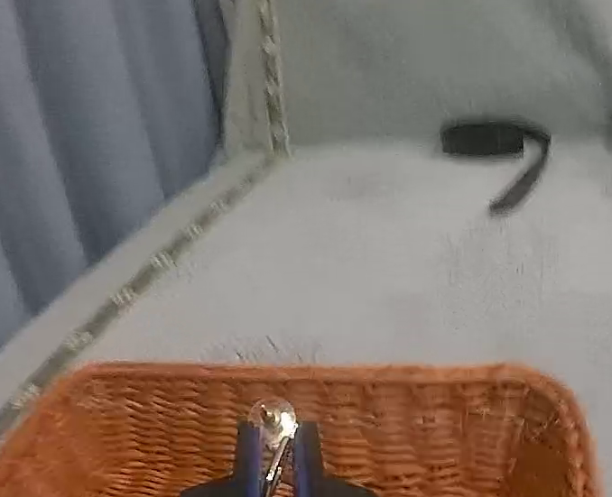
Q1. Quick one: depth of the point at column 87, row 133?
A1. roughly 77.5 centimetres

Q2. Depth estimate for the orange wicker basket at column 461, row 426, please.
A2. roughly 26.2 centimetres

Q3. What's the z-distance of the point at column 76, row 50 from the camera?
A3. roughly 73.2 centimetres

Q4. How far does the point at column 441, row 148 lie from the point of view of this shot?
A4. roughly 90.4 centimetres

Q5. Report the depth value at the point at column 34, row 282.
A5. roughly 68.5 centimetres

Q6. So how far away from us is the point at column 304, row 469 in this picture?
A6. roughly 10.1 centimetres

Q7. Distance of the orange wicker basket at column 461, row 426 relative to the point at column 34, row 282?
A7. roughly 61.4 centimetres

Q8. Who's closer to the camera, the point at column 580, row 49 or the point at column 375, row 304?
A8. the point at column 375, row 304

